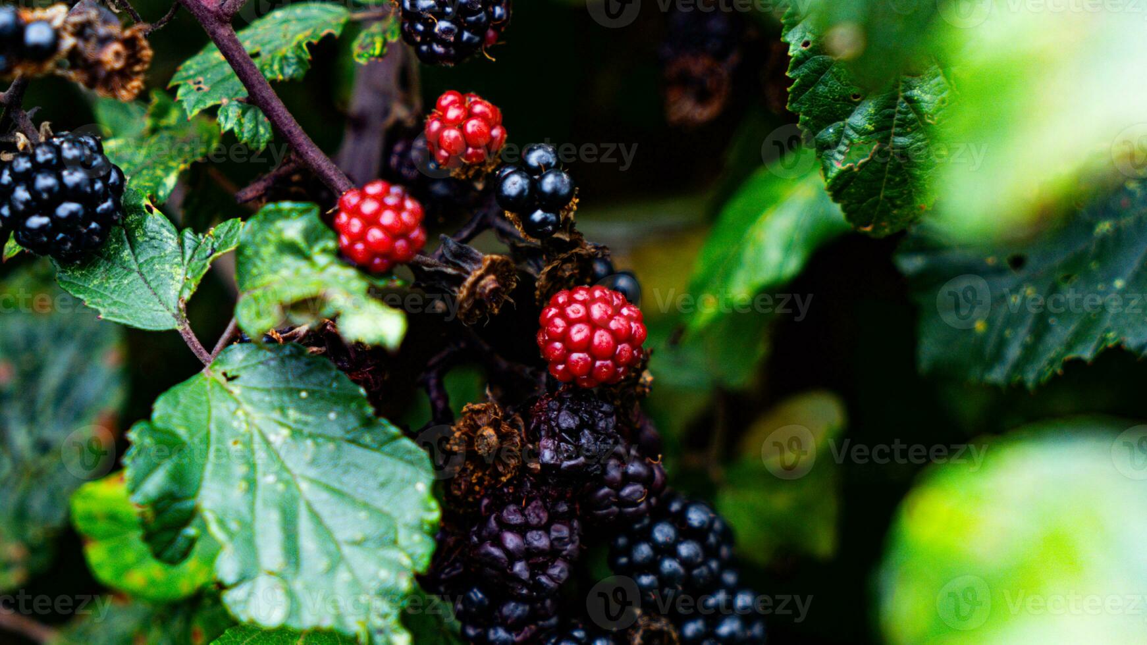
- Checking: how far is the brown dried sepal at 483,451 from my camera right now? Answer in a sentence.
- The camera sees the brown dried sepal at 483,451 at a depth of 0.115 meters.
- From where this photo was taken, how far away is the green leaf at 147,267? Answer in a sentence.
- In this image, the depth of the green leaf at 147,267 is roughly 0.115 meters.
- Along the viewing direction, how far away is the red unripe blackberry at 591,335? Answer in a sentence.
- Judging by eye, the red unripe blackberry at 591,335 is 0.112 meters from the camera.
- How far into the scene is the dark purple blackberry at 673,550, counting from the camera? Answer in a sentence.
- The range from the camera to the dark purple blackberry at 673,550 is 0.123 meters.
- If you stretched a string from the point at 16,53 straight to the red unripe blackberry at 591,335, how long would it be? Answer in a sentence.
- The point at 16,53 and the red unripe blackberry at 591,335 are 0.067 meters apart.
